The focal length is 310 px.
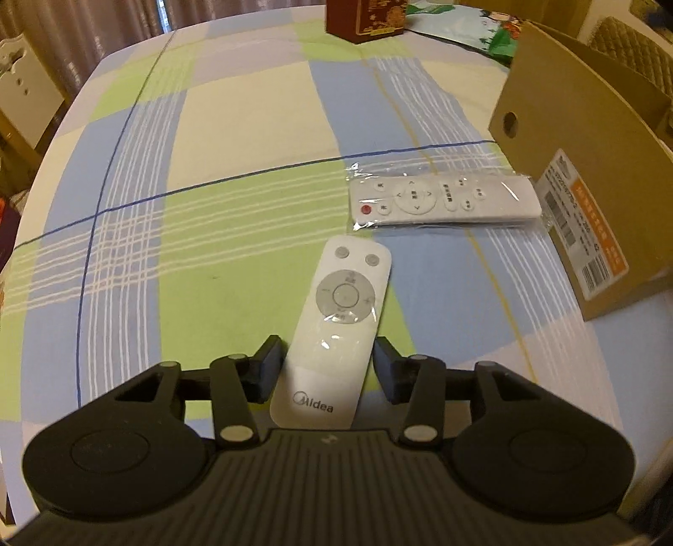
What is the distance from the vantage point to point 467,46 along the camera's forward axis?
37.1 centimetres

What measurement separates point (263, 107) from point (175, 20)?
1.25 metres

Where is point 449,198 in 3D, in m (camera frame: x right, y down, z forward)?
(0.082, -0.048, 0.201)

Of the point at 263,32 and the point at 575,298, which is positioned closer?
the point at 575,298

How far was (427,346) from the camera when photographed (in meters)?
0.17

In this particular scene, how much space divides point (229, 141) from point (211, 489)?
0.26m

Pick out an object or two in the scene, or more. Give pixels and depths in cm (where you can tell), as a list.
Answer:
- dark red carton (366,16): 31.2 cm
- clear bag (442,201)
- white remote (340,311): 16.5 cm
- green printed bag (462,25): 34.5 cm
- quilted chair (639,63)
- cardboard box (580,177): 16.0 cm

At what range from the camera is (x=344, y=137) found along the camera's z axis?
248 mm

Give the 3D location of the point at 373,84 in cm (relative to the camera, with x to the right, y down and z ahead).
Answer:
(4.7, -19.6, 29.2)

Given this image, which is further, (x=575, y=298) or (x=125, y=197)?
(x=125, y=197)

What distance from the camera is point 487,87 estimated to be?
0.31m

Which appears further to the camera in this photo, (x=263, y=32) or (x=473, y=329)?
(x=263, y=32)

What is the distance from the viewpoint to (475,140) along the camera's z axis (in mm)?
254

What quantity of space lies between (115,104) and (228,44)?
181 mm

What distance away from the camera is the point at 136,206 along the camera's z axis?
0.704 feet

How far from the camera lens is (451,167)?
0.771 ft

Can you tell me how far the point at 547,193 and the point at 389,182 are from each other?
0.429 feet

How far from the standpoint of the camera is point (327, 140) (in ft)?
0.81
